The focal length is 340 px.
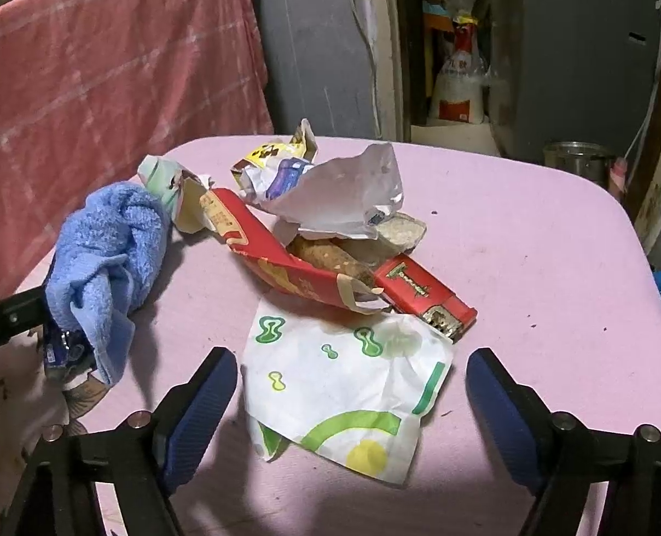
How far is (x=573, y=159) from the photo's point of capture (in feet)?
2.285

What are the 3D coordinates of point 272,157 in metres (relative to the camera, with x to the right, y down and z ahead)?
(-0.041, -0.078, 0.226)

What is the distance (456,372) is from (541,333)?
0.146 ft

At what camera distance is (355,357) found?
4.57 inches

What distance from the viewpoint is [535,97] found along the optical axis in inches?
30.55

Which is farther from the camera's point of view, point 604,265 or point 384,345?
point 604,265

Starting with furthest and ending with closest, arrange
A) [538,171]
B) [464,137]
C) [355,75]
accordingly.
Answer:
[464,137] > [355,75] > [538,171]

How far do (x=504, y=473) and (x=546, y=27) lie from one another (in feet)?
3.461

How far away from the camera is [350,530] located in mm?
84

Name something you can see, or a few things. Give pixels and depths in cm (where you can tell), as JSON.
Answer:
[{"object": "pale green pack", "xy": [160, 178]}, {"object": "counter", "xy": [543, 250], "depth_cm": 15.8}, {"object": "crumpled white wrapper", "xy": [346, 195], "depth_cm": 13.5}, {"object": "torn red carton", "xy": [296, 271], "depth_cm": 11.3}, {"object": "pink checked cloth", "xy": [77, 86]}, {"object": "red box", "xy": [422, 297], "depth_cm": 13.9}]

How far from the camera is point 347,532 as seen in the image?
0.274 ft

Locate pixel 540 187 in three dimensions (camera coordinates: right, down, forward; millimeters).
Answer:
(148, -56, 198)

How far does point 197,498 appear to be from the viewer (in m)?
0.095

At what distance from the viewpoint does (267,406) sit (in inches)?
4.28

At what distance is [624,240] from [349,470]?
20.5 centimetres

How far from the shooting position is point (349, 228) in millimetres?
145

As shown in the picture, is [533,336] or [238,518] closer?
[238,518]

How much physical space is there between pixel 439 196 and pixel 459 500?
6.86 inches
